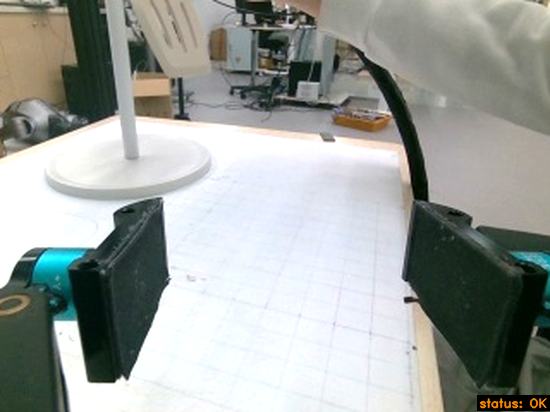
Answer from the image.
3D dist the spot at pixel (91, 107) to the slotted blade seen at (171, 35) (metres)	1.35
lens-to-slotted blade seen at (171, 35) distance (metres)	0.34
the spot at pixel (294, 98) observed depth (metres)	3.53
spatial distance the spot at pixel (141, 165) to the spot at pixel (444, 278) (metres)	0.42
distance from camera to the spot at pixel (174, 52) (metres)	0.35
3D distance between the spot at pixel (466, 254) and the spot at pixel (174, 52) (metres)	0.34
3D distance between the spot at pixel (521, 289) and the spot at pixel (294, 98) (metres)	3.61
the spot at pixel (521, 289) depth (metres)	0.07
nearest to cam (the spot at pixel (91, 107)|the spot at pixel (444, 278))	spot at pixel (444, 278)
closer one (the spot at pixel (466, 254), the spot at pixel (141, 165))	spot at pixel (466, 254)
